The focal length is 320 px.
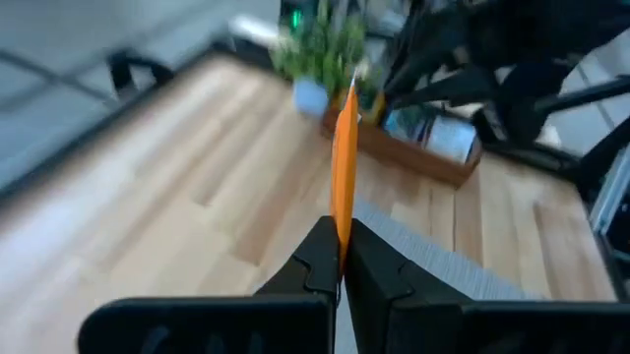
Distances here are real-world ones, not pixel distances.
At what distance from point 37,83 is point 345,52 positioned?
6.741ft

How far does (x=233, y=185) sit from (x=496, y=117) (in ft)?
1.008

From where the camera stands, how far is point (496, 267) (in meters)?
0.409

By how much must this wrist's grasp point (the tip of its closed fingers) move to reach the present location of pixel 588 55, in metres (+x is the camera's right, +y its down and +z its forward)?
(0.176, -0.104, 0.107)

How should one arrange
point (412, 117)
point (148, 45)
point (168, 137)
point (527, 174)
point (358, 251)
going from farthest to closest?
point (148, 45) → point (527, 174) → point (412, 117) → point (168, 137) → point (358, 251)

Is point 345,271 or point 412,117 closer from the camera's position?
point 345,271

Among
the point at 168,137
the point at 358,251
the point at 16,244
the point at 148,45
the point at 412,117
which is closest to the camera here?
the point at 358,251

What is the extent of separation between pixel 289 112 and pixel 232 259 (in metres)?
0.283

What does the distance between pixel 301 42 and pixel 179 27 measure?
2419mm

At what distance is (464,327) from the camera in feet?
0.124

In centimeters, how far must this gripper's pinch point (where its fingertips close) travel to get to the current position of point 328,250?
3.1

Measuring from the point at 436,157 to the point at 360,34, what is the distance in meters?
0.216

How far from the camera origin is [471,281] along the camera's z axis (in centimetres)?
38.8

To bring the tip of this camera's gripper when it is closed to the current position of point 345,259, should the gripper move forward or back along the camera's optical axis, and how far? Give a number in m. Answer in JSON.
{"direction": "back", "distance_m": 0.020}

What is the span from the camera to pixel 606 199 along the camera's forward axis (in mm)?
501

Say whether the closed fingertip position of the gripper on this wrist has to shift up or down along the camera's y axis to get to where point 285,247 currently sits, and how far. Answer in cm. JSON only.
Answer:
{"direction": "down", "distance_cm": 6.0}

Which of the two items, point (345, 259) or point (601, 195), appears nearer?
point (345, 259)

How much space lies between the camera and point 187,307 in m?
0.034

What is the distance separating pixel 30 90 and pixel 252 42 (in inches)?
69.22

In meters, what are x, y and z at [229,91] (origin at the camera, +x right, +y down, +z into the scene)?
(-0.150, -0.151, 0.548)

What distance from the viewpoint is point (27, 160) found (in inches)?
14.28

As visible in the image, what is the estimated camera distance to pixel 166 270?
0.328 m

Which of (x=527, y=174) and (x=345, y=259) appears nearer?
(x=345, y=259)

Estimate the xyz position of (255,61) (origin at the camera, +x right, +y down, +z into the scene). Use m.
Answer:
(-0.120, -0.230, 0.621)

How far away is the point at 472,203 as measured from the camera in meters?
0.482

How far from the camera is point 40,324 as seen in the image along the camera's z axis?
0.904 ft

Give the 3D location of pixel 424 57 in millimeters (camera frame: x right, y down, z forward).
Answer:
(95, -108, 280)
